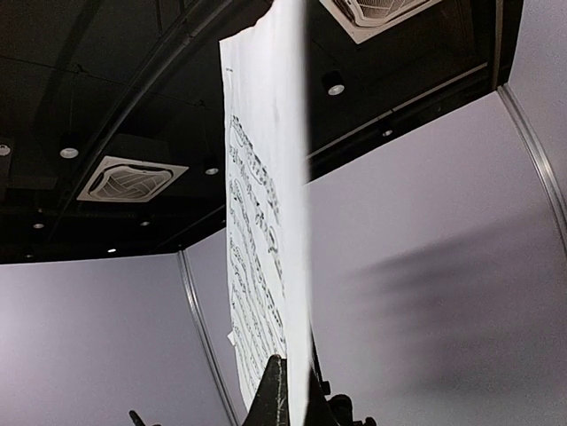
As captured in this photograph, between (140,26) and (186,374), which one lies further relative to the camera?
(140,26)

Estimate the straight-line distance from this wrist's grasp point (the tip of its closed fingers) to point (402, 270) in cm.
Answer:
66.1

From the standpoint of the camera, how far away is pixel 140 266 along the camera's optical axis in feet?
3.29

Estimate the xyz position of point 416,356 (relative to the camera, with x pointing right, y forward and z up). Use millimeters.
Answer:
(329, 649, -363)

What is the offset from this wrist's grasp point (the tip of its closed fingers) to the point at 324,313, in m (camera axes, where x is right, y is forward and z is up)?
(0.108, 0.714, -0.233)

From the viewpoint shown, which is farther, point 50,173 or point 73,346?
point 50,173

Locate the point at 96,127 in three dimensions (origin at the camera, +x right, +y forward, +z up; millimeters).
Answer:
(-1849, 2480, 817)

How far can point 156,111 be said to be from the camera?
255.7 centimetres

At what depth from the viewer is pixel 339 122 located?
355.3 cm

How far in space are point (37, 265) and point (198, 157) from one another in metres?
2.85

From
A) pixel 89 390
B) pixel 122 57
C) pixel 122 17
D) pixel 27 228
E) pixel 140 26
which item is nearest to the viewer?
pixel 89 390

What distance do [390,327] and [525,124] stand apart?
22.96 inches

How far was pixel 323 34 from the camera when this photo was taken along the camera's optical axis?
2230mm

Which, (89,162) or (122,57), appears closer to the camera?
(122,57)

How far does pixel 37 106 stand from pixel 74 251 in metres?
2.64

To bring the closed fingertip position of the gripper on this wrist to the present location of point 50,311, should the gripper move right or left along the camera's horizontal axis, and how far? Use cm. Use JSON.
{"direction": "left", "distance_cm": 70.6}

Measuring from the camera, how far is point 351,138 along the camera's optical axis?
11.836ft

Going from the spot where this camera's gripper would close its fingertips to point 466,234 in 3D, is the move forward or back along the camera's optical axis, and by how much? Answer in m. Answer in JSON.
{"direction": "forward", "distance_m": 0.506}

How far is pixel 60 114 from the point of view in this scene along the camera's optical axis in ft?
7.04

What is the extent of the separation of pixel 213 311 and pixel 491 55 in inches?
134.92

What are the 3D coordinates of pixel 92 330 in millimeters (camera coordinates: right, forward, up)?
(-609, 770, -376)

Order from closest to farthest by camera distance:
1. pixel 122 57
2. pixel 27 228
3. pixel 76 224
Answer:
pixel 122 57
pixel 27 228
pixel 76 224

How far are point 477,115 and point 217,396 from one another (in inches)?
49.66

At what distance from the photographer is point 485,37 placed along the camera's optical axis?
2.27 meters

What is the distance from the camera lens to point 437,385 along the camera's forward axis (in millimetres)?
610

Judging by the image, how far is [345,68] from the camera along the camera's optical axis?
8.974ft

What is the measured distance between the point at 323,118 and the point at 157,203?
8.134 feet
